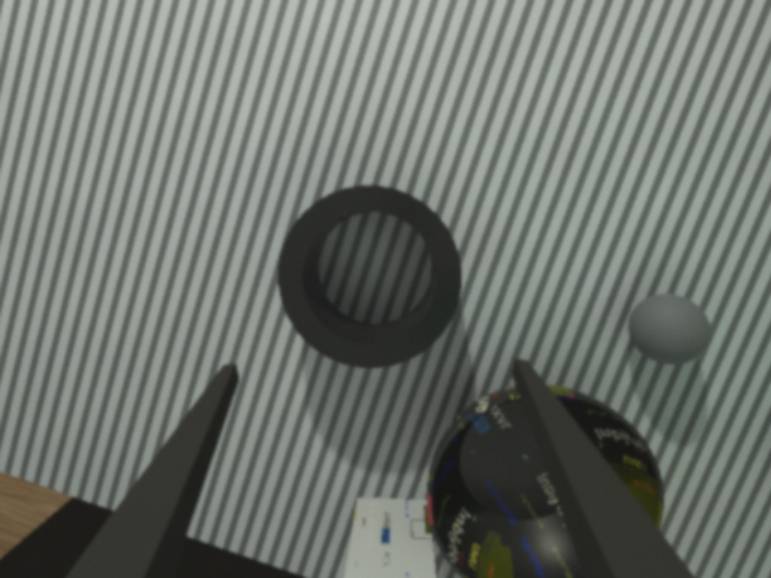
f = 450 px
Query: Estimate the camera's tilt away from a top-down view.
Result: 10 degrees
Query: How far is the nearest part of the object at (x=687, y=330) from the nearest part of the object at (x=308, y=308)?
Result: 4.4 in
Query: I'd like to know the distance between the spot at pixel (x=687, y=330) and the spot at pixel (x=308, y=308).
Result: 8.5 in
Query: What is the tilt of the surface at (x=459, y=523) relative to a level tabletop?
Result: 58 degrees
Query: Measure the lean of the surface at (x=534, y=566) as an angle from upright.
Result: 28 degrees
